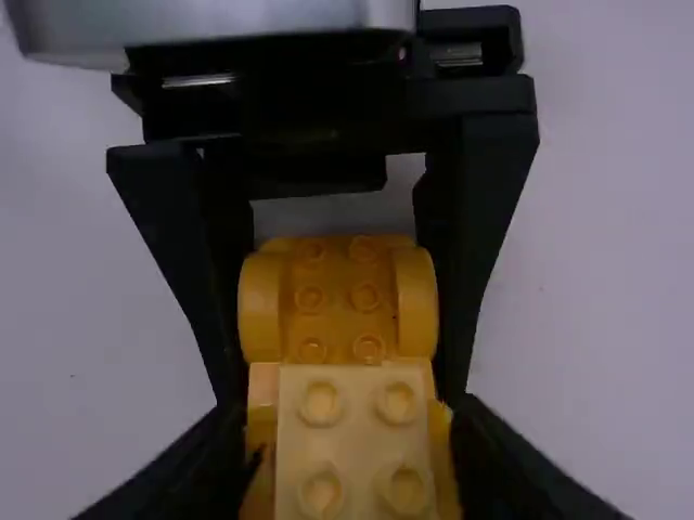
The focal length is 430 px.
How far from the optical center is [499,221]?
101 mm

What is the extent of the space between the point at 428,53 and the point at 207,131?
0.06m

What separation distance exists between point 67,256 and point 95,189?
0.03 meters

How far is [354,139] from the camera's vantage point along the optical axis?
10.2 centimetres

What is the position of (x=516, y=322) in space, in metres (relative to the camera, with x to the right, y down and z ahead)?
(0.058, 0.020, 0.145)

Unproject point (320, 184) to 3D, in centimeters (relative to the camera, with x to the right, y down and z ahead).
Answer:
(-0.9, -2.7, 14.2)

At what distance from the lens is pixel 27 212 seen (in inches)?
7.01

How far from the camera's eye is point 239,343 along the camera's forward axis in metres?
0.11

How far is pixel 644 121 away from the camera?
0.19 meters

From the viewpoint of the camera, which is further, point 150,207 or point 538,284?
point 538,284

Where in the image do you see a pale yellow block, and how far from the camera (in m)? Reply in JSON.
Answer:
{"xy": [362, 438], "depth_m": 0.087}

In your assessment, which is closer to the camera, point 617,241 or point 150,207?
point 150,207

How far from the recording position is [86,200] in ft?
0.59

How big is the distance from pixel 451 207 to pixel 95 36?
80 millimetres

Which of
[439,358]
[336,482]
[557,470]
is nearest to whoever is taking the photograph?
[557,470]

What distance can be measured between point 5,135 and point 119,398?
0.15m

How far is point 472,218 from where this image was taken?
0.328 ft

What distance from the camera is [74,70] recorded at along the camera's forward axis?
0.740ft
